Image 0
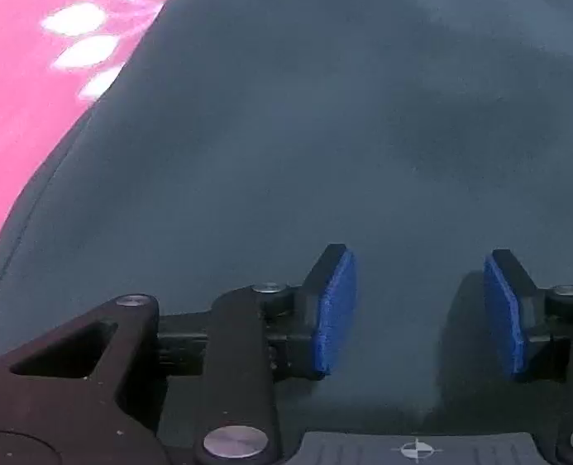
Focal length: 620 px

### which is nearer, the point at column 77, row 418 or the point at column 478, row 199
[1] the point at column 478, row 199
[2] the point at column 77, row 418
[2]

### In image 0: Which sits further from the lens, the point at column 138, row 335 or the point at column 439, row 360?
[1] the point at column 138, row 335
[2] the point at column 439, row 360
[2]

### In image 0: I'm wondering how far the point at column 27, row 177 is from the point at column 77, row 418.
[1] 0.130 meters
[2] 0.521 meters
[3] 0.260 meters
[1]

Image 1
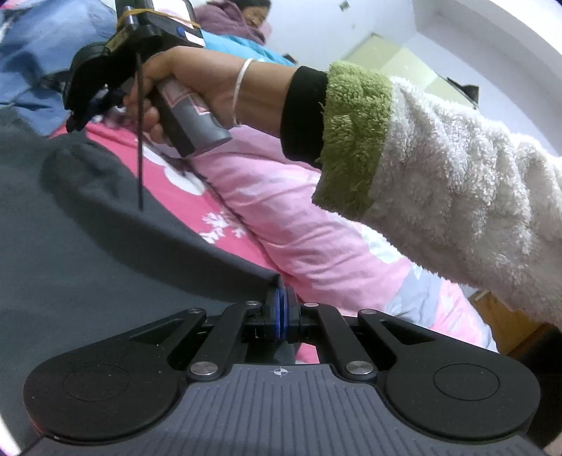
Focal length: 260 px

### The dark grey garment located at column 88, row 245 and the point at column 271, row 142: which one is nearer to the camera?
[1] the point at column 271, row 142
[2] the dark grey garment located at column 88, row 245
[2]

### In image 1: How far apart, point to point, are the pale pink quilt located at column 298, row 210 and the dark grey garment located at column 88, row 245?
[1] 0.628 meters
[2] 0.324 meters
[2]

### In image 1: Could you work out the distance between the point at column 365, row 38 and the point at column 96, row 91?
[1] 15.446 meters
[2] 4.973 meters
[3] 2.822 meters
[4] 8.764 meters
[3]

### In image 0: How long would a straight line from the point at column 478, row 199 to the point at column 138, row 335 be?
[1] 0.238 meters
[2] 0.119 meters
[2]

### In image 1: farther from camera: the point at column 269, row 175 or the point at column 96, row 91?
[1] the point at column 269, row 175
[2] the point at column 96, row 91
[1]

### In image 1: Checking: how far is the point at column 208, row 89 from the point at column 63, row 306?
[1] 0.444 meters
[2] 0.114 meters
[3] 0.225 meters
[3]

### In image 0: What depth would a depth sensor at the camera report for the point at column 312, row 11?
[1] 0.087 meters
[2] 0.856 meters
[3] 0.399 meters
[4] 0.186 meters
[4]

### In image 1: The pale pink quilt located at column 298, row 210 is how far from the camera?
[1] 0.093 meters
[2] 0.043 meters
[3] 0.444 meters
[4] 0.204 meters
[3]

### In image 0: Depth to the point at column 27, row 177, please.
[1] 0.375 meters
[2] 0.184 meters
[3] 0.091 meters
[2]

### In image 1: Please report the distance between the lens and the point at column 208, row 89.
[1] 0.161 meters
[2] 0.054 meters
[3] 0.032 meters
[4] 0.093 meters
[1]

